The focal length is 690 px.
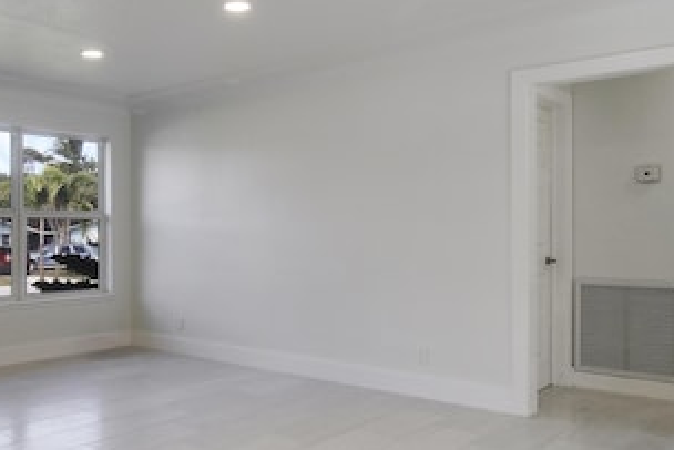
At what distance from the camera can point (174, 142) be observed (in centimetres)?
659

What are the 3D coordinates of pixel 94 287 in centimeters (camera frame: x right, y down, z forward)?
(-248, 63, 668)

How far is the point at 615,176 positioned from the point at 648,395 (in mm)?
1589

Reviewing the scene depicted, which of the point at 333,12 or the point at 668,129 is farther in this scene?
the point at 668,129

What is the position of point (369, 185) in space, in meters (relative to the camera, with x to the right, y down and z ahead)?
(0.21, -0.30, 5.36)

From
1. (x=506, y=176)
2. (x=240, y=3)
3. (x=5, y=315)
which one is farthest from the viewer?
(x=5, y=315)

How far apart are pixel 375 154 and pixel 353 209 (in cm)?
46

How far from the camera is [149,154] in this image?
22.3 feet

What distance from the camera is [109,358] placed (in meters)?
6.14

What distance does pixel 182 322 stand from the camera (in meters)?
6.49

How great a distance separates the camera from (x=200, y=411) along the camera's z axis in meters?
4.44

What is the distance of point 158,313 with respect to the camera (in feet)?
22.0

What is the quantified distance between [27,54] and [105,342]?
3.07 meters

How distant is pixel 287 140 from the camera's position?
5804mm

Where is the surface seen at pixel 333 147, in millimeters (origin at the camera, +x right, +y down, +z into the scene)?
(-59, -613, 5533)

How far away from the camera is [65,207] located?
252 inches

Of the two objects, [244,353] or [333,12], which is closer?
[333,12]

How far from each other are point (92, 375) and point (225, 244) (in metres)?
1.66

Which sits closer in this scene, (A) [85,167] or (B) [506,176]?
(B) [506,176]

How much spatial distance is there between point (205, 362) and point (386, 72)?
2.94 metres

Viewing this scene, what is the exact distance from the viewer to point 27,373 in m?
5.37

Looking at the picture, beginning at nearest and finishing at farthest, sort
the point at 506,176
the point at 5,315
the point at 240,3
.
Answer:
the point at 240,3, the point at 506,176, the point at 5,315

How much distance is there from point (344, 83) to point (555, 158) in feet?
5.59
